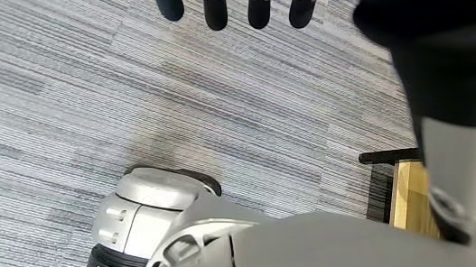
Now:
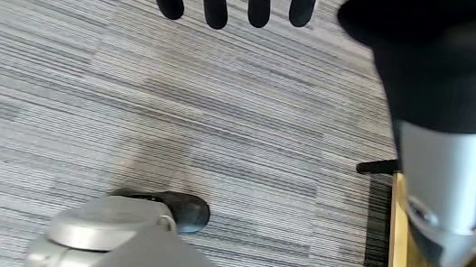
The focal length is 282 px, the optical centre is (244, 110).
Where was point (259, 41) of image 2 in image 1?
[271, 32]
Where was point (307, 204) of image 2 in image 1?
[312, 189]
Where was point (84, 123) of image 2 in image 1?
[105, 100]
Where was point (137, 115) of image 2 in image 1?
[155, 95]
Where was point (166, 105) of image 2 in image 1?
[182, 88]
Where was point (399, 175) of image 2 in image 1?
[401, 166]
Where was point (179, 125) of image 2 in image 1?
[193, 108]
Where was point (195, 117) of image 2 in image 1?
[209, 101]
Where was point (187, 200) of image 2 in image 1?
[201, 178]
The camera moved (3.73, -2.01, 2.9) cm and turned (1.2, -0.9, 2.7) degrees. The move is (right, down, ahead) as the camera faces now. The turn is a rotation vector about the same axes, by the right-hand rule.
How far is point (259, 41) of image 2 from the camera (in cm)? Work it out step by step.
In image 1: (271, 32)
Lens distortion: small
Without the rotation = (271, 32) rotated by (-1.2, 0.9, -2.7) degrees = (272, 37)
Parallax in x = 272 - 259 = 13 px
Pixels from centre = 272 - 244 = 28 px
Depth = (focal length * move right - pixels from centre * move ahead) / parallax = (282 * 3.73 - 28 * 2.9) / 13 = (1051.86 - 81.2) / 13 = 970.66 / 13 = 74.7 cm
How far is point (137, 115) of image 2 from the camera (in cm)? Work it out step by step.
In image 1: (155, 95)
Lens distortion: small
Without the rotation = (155, 95) rotated by (-1.2, 0.9, -2.7) degrees = (159, 105)
Parallax in x = 159 - 137 = 22 px
Pixels from centre = 159 - 244 = -85 px
Depth = (focal length * move right - pixels from centre * move ahead) / parallax = (282 * 3.73 - (-85) * 2.9) / 22 = (1051.86 - (-246.5)) / 22 = 1298.36 / 22 = 59.0 cm
